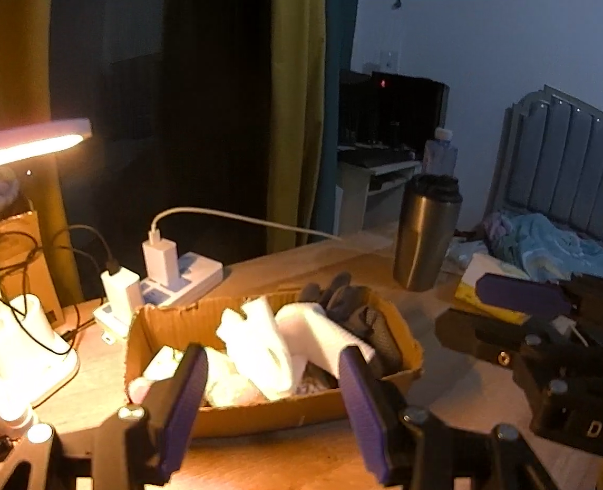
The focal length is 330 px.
The shallow cardboard tray at (273, 417) from the surface at (501, 219), distance? [cm]
=> 185.8
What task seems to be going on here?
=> The gripper seems to be putting items into the cardboard box or taking them out.
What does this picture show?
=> Robot gripper jaws are in front of an open cardboard box of soft items on a wooden table, with a lit lamp, a power strip and a metal tumbler around it in a dim bedroom.
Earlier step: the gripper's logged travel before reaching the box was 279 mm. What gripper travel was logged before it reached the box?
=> The logged gripper travel was 279 mm.
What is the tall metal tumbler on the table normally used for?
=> It is normally used for holding drinks and keeping them hot or cold.
